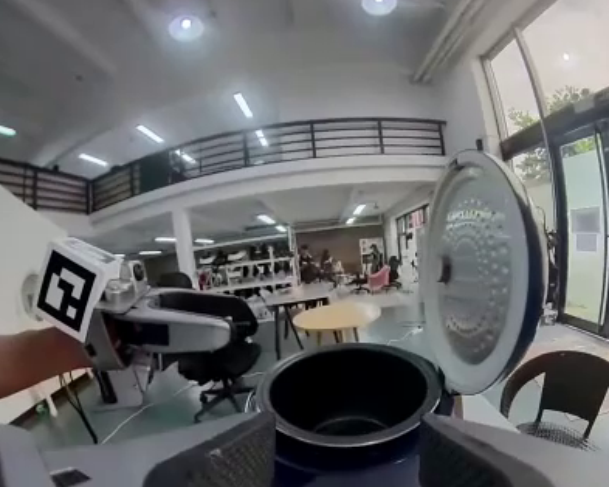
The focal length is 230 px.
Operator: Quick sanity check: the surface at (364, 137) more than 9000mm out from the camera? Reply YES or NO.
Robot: NO
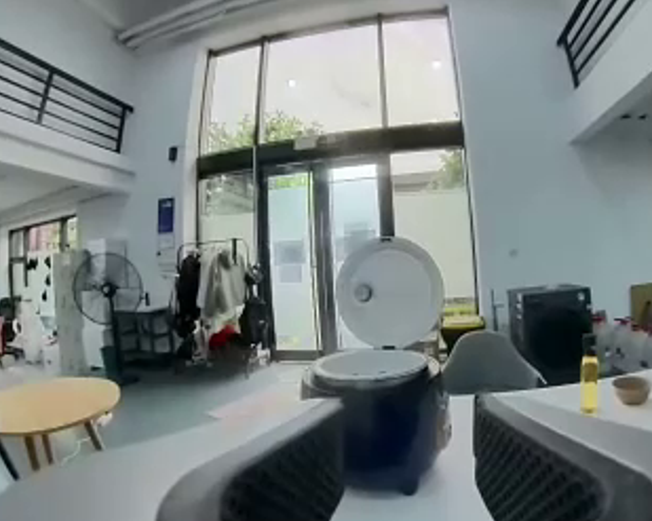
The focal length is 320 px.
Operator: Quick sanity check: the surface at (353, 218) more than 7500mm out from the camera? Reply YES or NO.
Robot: NO
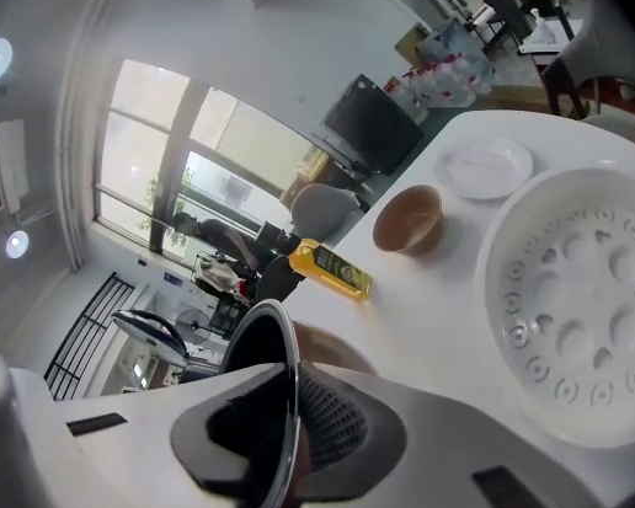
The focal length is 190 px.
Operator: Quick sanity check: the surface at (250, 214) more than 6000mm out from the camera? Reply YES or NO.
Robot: NO
